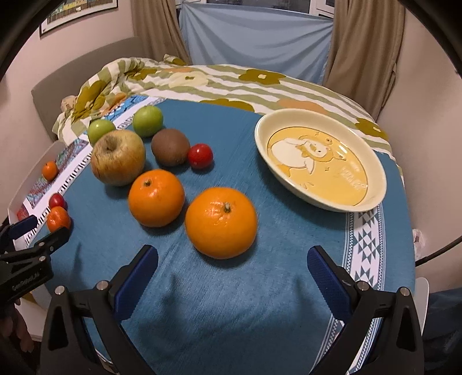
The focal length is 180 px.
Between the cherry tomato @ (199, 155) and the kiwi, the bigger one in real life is the kiwi.
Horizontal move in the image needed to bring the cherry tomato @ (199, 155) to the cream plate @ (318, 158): right.
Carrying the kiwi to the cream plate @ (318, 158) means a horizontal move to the right in the frame.
